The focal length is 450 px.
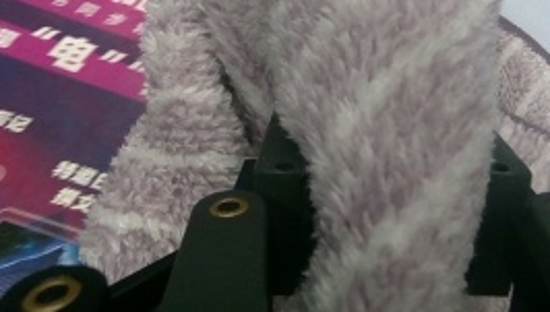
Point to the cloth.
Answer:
(362, 69)

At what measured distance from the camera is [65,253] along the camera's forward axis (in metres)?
0.116

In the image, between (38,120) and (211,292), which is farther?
(38,120)

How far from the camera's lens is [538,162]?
0.107m

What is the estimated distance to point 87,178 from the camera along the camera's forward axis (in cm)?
12.4

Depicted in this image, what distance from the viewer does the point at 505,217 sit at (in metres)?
0.068

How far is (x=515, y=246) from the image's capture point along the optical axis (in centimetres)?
6.6

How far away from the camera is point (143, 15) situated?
0.145m

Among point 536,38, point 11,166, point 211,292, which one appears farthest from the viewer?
point 536,38

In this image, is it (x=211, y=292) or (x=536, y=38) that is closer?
(x=211, y=292)

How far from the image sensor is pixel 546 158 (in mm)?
107

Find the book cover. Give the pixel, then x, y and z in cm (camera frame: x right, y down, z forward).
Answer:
(11, 60), at (-7.6, -2.8, 13.9)

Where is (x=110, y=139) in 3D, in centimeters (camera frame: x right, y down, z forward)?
(-4.4, -0.5, 12.8)

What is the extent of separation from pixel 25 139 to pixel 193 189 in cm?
7.2

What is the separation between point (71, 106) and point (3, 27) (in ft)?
0.121

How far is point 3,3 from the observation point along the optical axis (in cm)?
14.7

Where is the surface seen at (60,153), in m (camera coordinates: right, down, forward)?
(-0.056, -0.001, 0.127)

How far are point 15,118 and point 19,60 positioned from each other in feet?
0.064
